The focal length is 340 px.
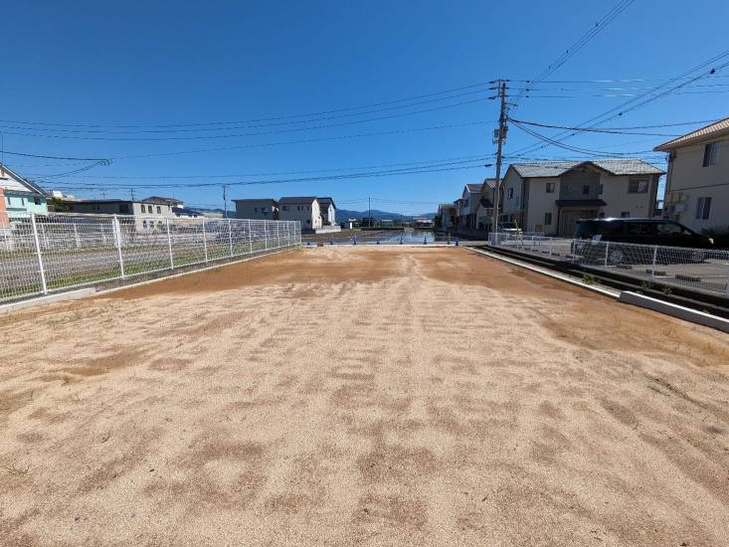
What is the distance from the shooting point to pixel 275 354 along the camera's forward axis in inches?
156

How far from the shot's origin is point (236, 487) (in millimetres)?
2017

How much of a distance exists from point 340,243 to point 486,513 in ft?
79.3

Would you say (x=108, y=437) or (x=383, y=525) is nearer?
(x=383, y=525)

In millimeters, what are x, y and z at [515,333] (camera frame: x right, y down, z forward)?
(2077, 829, 4638)

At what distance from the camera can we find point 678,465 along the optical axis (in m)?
2.16

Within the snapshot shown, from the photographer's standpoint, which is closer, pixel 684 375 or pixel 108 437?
pixel 108 437

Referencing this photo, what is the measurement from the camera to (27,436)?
97.6 inches

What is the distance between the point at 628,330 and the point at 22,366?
24.4 ft

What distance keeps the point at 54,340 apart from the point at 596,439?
602 cm

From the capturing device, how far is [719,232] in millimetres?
14810

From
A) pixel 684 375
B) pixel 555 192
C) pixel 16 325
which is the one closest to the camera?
pixel 684 375

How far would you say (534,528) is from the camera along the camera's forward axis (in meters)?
1.74

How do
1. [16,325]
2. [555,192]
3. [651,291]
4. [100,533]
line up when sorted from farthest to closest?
[555,192]
[651,291]
[16,325]
[100,533]

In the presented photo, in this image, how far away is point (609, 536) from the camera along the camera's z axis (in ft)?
5.55

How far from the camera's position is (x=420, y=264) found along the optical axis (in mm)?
12860

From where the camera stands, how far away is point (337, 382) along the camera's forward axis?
3.27 meters

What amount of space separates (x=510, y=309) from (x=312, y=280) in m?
5.15

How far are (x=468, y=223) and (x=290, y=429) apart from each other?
4975 cm

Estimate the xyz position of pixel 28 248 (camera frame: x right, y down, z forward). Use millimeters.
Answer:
(-6460, -484, 6540)

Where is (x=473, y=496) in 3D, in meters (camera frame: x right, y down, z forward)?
(0.63, 1.29, 1.94)

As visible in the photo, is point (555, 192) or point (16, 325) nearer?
point (16, 325)

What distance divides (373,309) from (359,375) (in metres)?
2.57
